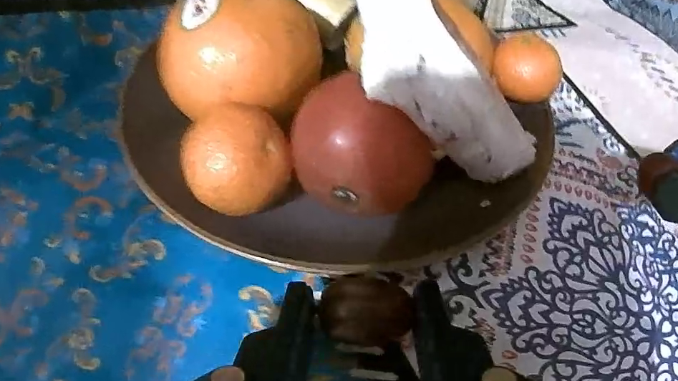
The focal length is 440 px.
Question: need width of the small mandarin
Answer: 1.4 in

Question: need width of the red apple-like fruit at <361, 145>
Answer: 1.9 in

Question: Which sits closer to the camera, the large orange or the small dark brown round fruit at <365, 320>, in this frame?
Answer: The small dark brown round fruit

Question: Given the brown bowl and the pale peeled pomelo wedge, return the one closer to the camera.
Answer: The pale peeled pomelo wedge

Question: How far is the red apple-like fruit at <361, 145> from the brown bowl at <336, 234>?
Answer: 1.3 in

